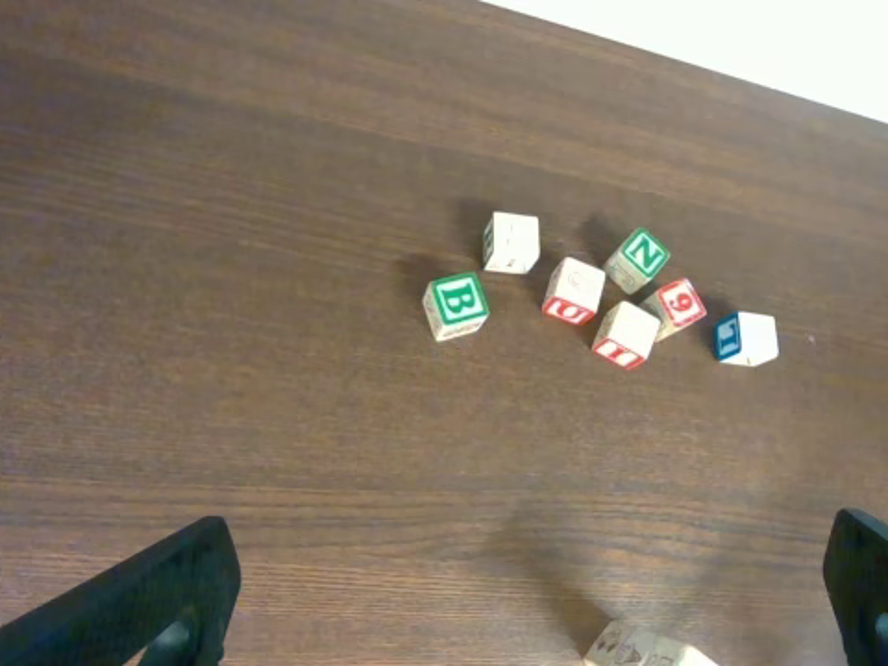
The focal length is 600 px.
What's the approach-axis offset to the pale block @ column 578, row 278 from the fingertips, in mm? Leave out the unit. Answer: 299
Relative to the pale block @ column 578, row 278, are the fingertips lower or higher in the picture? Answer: lower
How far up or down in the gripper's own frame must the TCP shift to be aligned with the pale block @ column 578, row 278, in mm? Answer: 68 down
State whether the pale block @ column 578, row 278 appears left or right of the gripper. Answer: right
